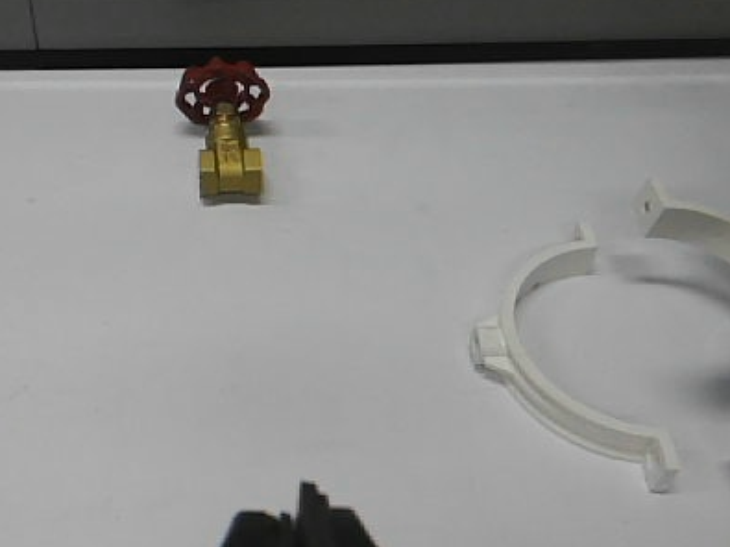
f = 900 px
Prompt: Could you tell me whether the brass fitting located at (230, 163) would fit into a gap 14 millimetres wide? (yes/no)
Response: no

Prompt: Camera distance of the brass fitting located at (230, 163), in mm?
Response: approx. 481 millimetres

